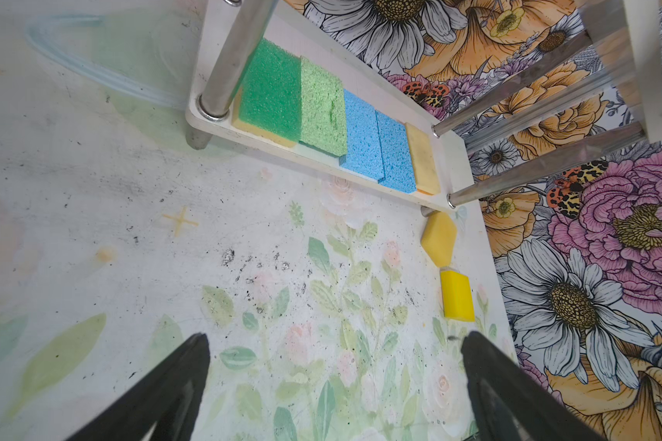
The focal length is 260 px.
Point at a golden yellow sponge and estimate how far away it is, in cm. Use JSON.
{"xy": [420, 145], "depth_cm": 47.4}
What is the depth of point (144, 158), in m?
0.264
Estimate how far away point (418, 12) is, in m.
0.550
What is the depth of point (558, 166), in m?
0.399
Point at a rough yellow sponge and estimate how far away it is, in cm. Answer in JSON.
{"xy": [440, 231], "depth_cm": 55.4}
